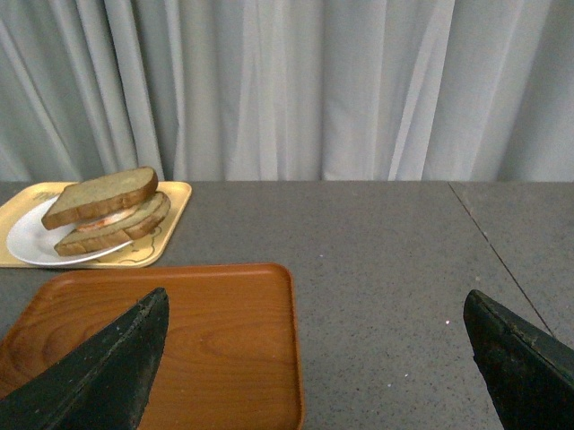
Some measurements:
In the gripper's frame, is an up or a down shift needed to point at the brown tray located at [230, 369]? Down.
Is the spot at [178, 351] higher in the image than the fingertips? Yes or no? No.
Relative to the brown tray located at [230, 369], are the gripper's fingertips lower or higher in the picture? Higher.
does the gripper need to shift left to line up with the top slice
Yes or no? Yes.
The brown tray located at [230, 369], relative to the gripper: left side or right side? Left.
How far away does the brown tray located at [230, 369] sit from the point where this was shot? 34.9 centimetres.
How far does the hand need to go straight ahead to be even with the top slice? 34.3 centimetres.
